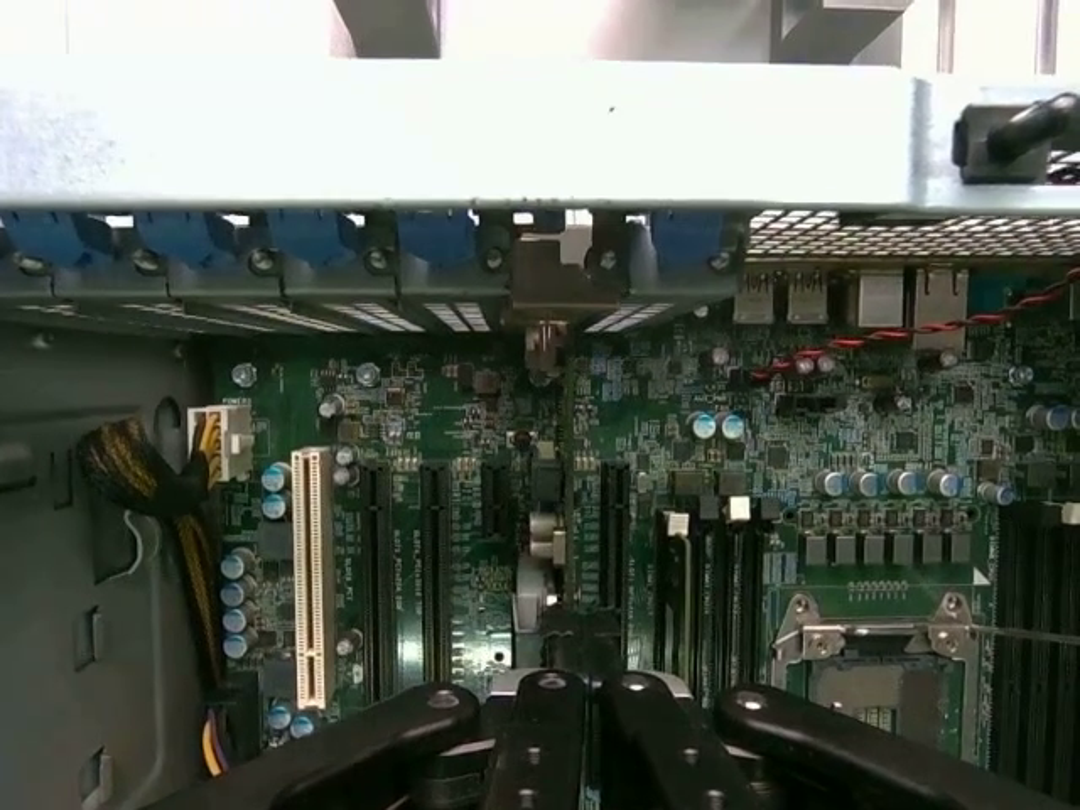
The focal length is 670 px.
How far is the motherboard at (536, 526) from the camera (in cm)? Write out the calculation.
Physical size ~ 27.4 cm
Endpoints: (224, 518), (998, 538)
Apparent size = sqrt((998 - 224)**2 + (538 - 518)**2) = 774 px
Distance from the camera = focal length * physical size / apparent size = 670 * 27.4 / 774 = 23.7 cm
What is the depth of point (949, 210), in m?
0.081
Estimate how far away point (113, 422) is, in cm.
17.9
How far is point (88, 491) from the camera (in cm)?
17.0
